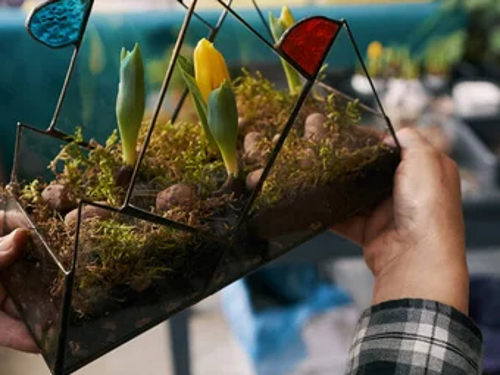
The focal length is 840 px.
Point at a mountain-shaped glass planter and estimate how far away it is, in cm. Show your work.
Location: (178, 162)
Endpoints: (16, 303), (343, 21)
Apparent span = √((343 - 16)² + (303 - 21)²) = 432 px
Actual span ≈ 32.3 cm
Depth = focal length × actual span / apparent span = 840 × 32.3 / 432 = 62.8 cm
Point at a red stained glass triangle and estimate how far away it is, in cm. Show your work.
Location: (309, 43)
Endpoints: (294, 62), (328, 18)
Apparent span = √((328 - 294)² + (62 - 18)²) = 56 px
Actual span ≈ 4.0 cm
Depth = focal length × actual span / apparent span = 840 × 4.0 / 56 = 60.0 cm
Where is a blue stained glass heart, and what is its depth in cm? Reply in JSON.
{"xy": [61, 18], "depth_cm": 58.4}
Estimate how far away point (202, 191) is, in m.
0.63
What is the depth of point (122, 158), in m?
0.62
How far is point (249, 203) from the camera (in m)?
0.63
